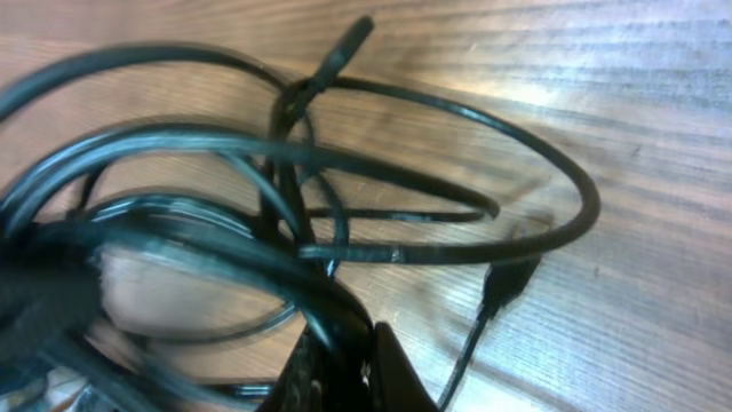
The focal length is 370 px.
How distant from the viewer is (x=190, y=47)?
0.27m

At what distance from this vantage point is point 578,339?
168 millimetres

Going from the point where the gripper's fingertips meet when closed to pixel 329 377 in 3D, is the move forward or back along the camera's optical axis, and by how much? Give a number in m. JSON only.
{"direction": "back", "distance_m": 0.030}

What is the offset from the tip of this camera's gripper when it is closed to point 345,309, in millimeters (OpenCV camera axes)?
(-4, -11, -10)

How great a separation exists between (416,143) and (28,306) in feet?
0.53

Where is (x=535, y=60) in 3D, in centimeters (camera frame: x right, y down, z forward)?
(7.5, -6.2, 15.9)

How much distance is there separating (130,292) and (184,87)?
245 millimetres

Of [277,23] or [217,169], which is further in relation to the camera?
[217,169]

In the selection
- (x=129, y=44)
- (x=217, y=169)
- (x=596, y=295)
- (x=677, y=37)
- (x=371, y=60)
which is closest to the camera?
(x=677, y=37)

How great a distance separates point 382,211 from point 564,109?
0.10 m

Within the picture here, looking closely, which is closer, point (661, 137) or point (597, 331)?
point (661, 137)

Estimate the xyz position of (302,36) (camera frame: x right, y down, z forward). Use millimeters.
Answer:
(-36, -101, 223)

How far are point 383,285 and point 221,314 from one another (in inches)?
6.72

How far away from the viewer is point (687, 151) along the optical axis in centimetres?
13.7

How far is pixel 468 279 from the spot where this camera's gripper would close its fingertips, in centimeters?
11.2

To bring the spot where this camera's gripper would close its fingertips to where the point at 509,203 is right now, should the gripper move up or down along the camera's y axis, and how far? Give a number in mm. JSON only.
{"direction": "up", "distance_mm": 35}

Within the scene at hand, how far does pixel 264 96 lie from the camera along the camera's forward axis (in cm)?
24.7

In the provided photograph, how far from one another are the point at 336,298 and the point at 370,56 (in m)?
0.15

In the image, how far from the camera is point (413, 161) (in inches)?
7.77

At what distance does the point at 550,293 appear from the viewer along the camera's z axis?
171 mm

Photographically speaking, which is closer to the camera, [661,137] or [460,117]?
[661,137]

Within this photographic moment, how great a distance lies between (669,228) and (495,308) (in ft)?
0.26

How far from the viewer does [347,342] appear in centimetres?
8.0

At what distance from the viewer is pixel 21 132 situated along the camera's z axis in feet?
1.66

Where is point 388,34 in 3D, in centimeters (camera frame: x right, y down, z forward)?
(1.3, -8.9, 19.3)

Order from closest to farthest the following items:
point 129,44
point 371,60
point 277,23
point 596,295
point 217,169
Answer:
point 596,295, point 371,60, point 277,23, point 217,169, point 129,44

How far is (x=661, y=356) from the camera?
0.15 m
